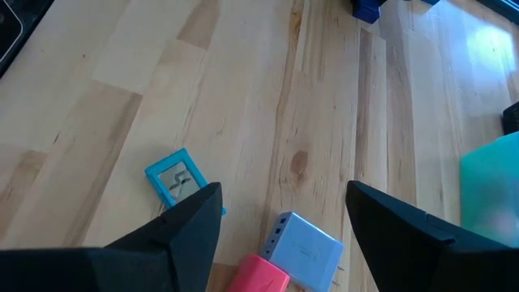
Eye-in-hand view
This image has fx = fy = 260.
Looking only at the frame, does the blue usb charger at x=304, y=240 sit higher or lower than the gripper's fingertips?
lower
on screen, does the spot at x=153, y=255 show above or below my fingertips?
below
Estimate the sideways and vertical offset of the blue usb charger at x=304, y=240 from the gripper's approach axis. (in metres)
right 0.021; down 0.089
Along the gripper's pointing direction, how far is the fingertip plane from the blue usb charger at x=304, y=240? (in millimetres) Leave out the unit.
74
